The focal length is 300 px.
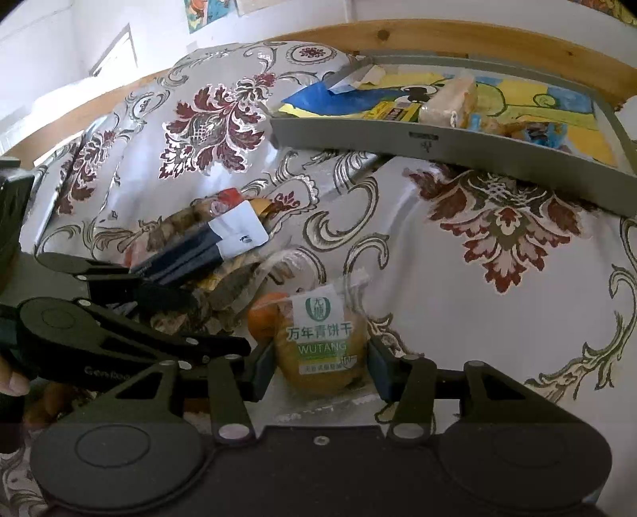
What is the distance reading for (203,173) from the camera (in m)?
0.300

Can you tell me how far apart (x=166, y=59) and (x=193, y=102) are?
0.742 metres

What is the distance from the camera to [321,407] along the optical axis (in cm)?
14.5

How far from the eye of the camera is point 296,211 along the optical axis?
0.234 m

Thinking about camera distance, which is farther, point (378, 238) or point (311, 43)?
point (311, 43)

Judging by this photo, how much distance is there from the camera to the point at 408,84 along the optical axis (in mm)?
336

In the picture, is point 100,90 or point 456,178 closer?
point 456,178

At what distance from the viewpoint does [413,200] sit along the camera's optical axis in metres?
0.200

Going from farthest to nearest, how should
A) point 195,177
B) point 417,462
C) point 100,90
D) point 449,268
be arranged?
point 100,90 > point 195,177 > point 449,268 > point 417,462

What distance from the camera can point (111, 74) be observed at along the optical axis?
982 millimetres

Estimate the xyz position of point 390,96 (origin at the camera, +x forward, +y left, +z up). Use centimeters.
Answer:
(31.7, -8.6, 22.1)

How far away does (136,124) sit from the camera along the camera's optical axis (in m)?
0.351

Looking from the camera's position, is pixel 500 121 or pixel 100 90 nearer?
pixel 500 121

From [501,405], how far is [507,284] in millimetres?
110

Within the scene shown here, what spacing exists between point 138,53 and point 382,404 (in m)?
1.396

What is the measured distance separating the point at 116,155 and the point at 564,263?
0.514m

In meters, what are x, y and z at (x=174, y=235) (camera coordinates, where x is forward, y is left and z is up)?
(0.240, 0.131, 0.034)

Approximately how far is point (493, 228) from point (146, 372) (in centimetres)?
19.0

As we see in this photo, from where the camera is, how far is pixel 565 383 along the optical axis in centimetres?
10.9

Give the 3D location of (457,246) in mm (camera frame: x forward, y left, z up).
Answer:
(170, -83, 17)

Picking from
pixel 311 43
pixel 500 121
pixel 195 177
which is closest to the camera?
pixel 500 121

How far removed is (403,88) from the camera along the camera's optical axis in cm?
33.0

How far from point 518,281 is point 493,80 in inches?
12.64
